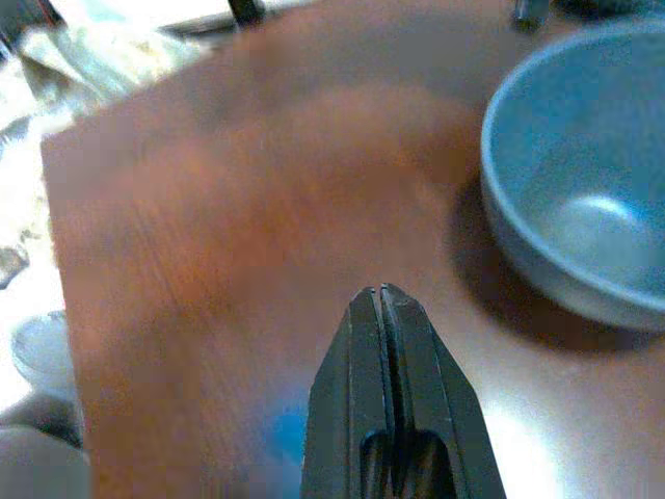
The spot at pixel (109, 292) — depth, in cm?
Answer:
24.3
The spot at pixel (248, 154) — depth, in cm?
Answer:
28.0
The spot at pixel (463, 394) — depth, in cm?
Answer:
7.0
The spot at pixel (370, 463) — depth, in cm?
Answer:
6.1
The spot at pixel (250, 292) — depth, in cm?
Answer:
23.0
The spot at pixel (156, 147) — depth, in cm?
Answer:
29.8
